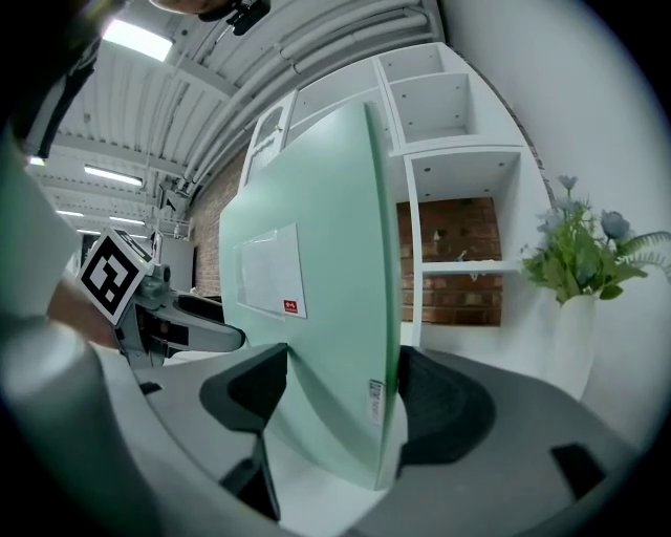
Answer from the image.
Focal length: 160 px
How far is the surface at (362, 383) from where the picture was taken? roughly 2.6 in
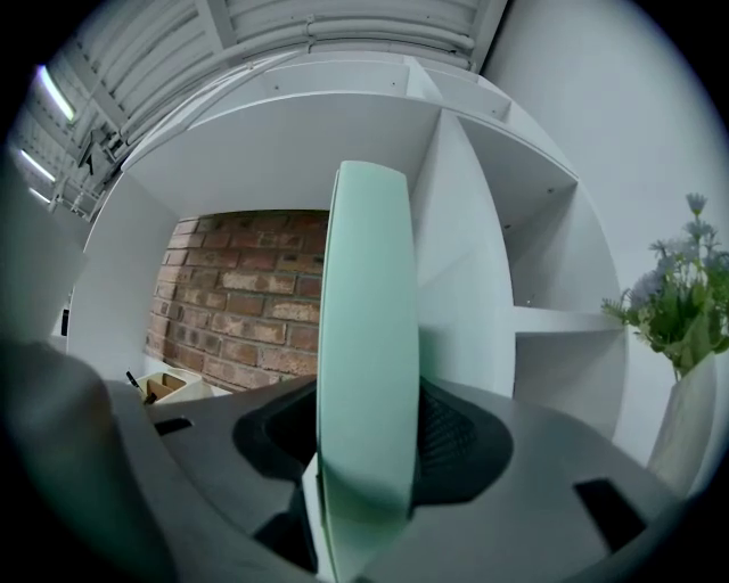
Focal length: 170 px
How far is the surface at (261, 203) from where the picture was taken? roughly 13.4 in
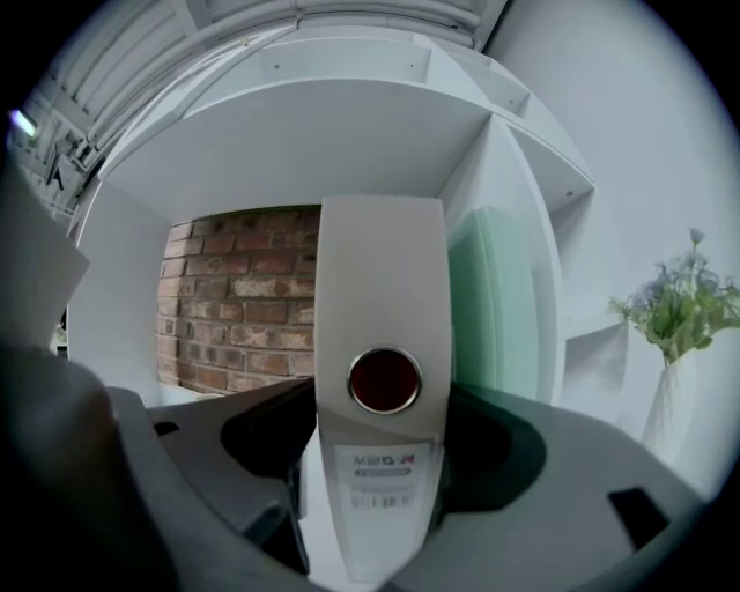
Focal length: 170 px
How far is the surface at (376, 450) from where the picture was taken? roughly 2.4 in
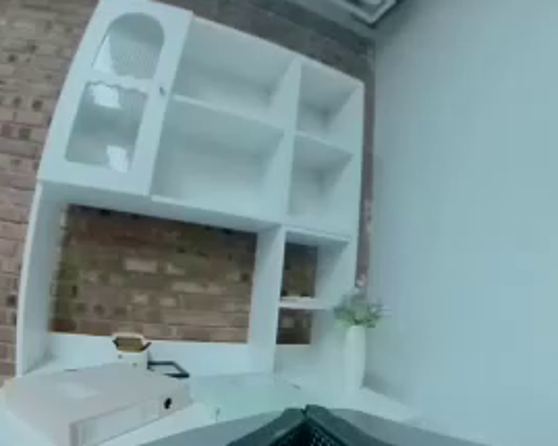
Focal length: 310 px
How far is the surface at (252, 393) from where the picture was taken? roughly 26.9 in
